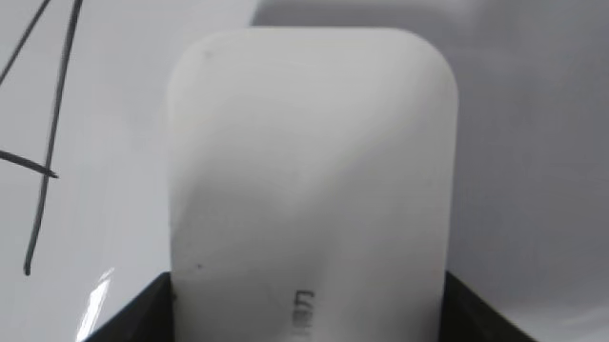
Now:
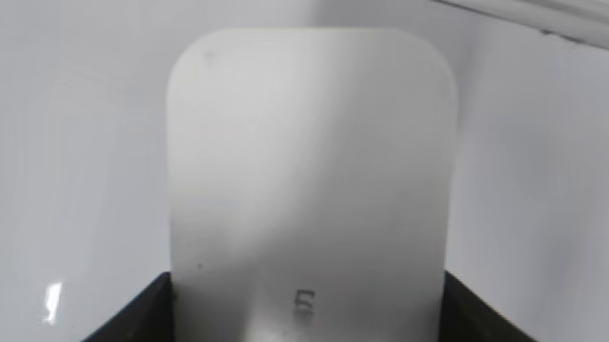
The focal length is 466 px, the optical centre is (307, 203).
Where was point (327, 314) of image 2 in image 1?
moved
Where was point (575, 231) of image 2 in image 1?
out of view
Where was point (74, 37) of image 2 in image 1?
out of view
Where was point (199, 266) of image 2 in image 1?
moved
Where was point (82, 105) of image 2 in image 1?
out of view
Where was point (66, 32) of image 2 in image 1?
out of view
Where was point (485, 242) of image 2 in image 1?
out of view
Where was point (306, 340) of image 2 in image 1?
moved
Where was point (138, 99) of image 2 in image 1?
out of view
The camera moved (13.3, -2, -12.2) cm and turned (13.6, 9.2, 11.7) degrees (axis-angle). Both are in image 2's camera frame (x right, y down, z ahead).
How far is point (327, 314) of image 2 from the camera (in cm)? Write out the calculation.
Match in image 1: it moved, so can't triangulate
Depth by eye ~ 10.3 cm
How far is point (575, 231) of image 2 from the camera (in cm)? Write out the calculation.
Match in image 1: out of view, so can't triangulate
Depth by eye ~ 22.9 cm
